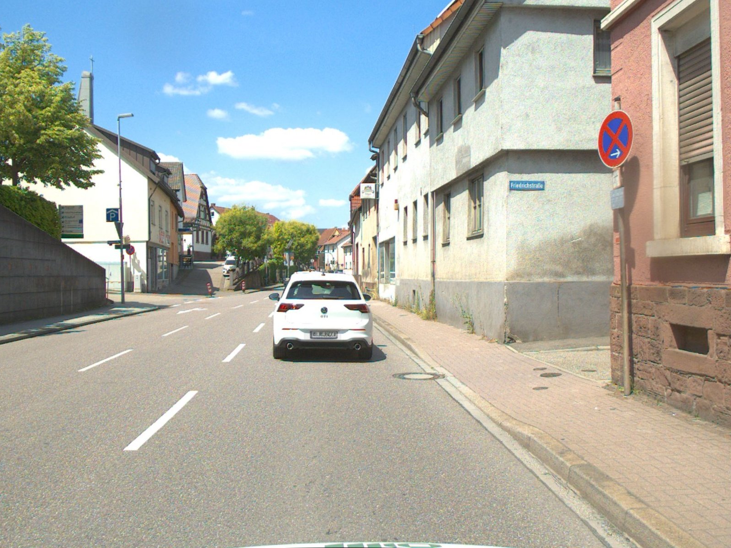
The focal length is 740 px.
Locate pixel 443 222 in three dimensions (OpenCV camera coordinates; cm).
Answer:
(202, -128, 1912)

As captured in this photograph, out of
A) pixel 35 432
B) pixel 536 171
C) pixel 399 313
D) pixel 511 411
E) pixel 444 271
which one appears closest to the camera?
pixel 35 432

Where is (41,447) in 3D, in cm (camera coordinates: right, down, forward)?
(-276, 141, 622)

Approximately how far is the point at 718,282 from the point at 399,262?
2159 centimetres

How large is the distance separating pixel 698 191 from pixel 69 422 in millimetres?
6606

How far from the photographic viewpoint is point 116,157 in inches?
1822

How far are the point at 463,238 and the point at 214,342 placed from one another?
595 cm

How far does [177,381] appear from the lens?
10.1 m

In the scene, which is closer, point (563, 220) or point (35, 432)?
point (35, 432)

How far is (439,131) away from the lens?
19.1m

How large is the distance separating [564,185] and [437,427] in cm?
742

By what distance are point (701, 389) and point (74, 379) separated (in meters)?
7.80

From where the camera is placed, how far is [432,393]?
939 centimetres

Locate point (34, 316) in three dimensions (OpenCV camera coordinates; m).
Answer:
(-10.40, 1.28, 22.93)

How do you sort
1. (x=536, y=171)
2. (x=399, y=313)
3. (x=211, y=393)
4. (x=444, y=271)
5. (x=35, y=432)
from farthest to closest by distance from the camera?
(x=399, y=313) > (x=444, y=271) > (x=536, y=171) > (x=211, y=393) > (x=35, y=432)

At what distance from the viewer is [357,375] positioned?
11.2 meters

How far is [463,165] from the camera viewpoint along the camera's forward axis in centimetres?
1619

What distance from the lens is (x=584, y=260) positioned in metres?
13.5

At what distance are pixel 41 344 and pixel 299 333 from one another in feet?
23.9

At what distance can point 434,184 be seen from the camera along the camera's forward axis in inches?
773

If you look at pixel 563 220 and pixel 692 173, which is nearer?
pixel 692 173

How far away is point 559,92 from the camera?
1334 cm
